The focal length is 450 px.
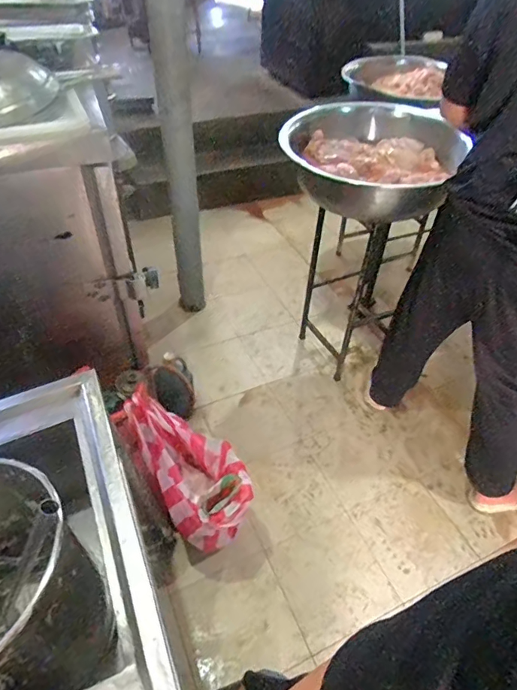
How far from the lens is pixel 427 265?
1.29 metres

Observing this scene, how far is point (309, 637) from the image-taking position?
117.4 cm

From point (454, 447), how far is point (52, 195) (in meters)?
1.47

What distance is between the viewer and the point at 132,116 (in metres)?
2.21

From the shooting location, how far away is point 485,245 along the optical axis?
3.508ft

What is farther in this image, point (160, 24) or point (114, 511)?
point (160, 24)

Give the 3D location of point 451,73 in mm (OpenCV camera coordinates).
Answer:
(423, -597, 982)

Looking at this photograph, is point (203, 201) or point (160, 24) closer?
point (160, 24)

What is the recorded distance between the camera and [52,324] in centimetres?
108.6

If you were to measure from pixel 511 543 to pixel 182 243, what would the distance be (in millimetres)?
1599

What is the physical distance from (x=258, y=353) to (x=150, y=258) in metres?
0.64

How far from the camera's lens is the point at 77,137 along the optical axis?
811 millimetres

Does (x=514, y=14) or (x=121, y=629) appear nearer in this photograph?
(x=121, y=629)

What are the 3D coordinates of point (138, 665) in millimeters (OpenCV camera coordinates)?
(-137, 367, 513)

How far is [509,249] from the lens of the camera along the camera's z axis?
1.03 meters

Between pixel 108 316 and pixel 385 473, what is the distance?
1.03m

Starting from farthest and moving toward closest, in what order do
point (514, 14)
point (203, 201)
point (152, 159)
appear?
point (203, 201) > point (152, 159) > point (514, 14)

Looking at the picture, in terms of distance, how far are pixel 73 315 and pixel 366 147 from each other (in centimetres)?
112.0

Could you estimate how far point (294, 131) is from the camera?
1375 millimetres

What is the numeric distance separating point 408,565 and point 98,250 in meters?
1.21

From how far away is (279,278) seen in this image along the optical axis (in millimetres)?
2221

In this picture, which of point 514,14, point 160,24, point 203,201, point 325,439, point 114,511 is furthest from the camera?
point 203,201

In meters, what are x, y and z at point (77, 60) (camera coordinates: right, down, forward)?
(-0.397, -0.624, 0.982)
